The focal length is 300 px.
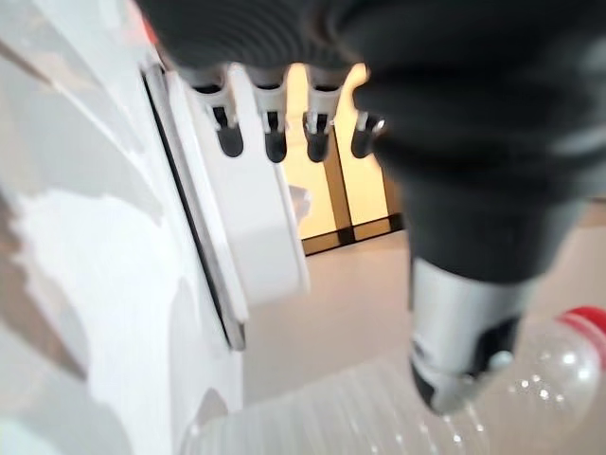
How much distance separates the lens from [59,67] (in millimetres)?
109

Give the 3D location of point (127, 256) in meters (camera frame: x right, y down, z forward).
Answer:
(-0.077, 0.005, 0.127)

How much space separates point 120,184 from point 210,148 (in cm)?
12.6

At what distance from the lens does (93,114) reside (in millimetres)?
130

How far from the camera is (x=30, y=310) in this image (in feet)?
0.219

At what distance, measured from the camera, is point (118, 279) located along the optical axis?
0.376ft

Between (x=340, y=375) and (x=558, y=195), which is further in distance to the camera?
(x=340, y=375)

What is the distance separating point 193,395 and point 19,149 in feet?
0.476

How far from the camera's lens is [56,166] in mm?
92

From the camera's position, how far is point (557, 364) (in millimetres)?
130

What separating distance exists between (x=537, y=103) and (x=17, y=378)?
0.105 m

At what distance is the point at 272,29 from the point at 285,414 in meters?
0.137

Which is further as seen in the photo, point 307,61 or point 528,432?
point 528,432

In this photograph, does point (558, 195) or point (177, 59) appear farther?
point (177, 59)

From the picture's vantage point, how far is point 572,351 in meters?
0.134

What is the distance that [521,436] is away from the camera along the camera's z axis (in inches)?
4.64

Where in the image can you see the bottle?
[529, 384]

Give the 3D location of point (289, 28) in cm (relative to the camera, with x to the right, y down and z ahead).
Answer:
(-0.4, -4.6, 6.3)
